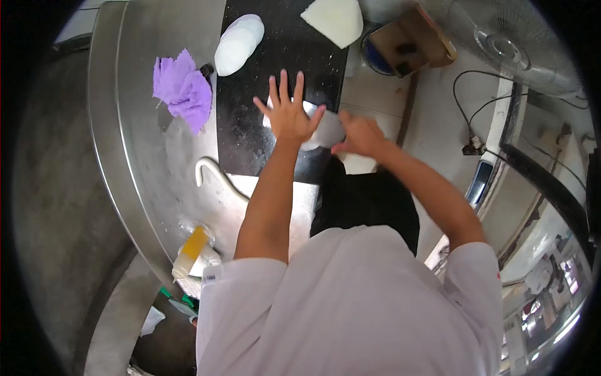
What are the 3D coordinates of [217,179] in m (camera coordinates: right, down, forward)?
(-0.289, -0.055, 0.565)

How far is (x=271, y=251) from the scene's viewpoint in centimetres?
24.4

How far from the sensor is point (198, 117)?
0.46m

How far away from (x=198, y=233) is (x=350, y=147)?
2.217 feet

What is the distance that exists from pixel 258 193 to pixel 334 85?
0.30 meters

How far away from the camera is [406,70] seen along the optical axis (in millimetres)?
740

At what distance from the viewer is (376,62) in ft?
2.64

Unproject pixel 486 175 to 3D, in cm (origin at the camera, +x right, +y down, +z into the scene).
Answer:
(63.7, -7.5, 46.2)

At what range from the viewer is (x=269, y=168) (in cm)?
33.0

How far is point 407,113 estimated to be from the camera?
103.7cm

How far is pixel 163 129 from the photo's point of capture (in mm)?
482

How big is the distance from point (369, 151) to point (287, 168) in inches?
6.71

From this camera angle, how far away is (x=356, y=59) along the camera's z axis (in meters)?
0.95

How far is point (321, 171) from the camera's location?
0.54 m

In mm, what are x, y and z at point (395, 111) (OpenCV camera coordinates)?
(563, -546, 1061)

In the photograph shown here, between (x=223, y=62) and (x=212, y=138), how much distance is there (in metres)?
0.21

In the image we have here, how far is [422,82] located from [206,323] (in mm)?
1246
